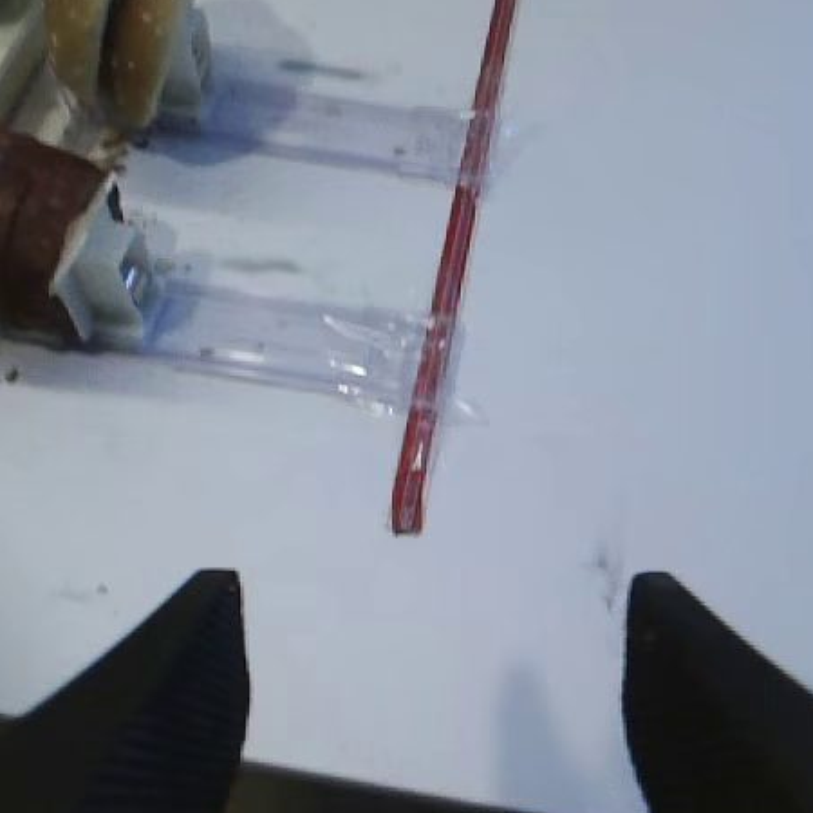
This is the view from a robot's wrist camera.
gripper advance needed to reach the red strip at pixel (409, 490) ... 17.3 cm
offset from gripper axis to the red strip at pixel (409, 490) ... left 0.8 cm, down 6.9 cm
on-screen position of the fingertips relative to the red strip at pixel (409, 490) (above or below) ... below
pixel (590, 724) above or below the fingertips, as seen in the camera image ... below
